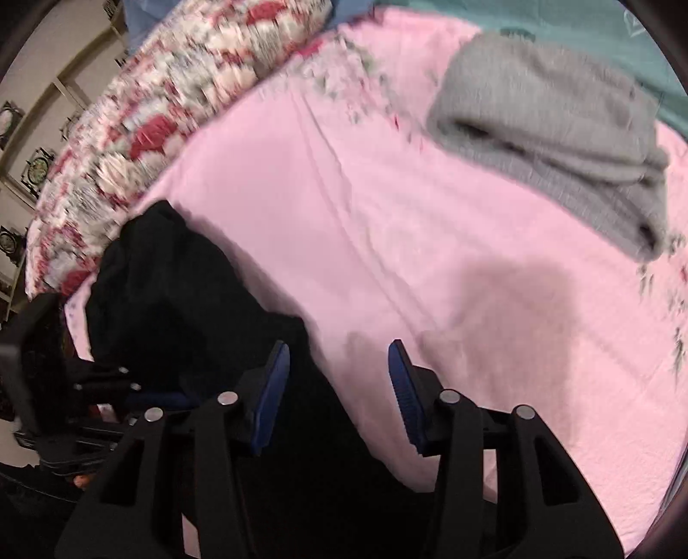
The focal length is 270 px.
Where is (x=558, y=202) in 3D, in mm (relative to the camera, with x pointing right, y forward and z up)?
(187, 163, 68)

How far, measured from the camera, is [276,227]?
0.748ft

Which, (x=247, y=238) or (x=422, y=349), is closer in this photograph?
(x=422, y=349)

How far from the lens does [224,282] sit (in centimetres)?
18.9

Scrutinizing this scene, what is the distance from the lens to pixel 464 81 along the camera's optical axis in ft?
0.512

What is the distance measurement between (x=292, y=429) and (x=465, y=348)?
124 millimetres

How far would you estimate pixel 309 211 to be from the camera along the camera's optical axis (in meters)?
0.225

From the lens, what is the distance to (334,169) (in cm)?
23.4

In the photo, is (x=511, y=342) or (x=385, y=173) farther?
(x=385, y=173)

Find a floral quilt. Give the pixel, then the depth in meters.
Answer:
[193, 86], 0.269 meters

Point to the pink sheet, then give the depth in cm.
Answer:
(387, 214), 20.4 cm

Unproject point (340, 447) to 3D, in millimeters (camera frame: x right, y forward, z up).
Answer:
(0, 145, -106)

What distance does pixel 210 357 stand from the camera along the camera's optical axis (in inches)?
7.04

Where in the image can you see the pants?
[185, 301]

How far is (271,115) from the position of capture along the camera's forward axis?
0.295m

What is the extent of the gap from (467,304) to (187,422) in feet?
0.566

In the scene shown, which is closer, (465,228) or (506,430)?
(506,430)

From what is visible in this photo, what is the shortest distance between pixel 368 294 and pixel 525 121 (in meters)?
0.184

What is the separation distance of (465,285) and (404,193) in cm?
9.0

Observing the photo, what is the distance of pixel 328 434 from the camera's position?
0.149 metres
